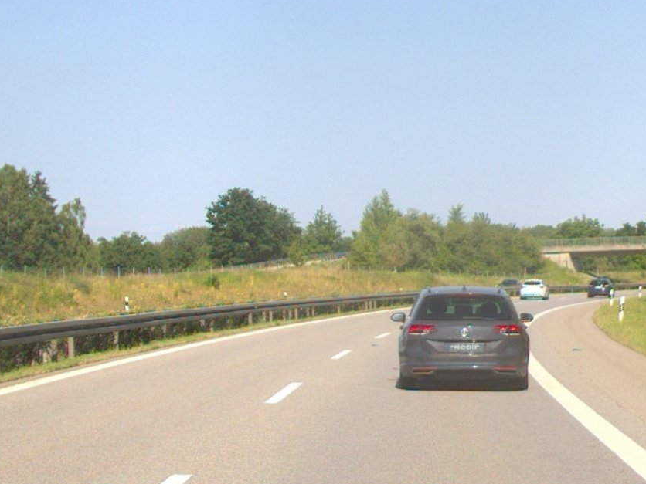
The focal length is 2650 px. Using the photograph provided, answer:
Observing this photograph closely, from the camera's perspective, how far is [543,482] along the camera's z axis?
19094 millimetres

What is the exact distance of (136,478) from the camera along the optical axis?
63.5ft

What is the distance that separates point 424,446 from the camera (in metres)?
23.0

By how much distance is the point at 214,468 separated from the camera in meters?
20.3

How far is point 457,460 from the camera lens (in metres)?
21.4

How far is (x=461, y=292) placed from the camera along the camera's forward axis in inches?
1350

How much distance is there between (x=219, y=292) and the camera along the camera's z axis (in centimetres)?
6923

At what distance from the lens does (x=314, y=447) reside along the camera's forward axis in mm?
22913

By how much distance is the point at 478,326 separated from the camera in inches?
1340

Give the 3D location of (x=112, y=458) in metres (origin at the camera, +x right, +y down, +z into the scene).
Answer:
(-1.70, 1.73, 21.32)
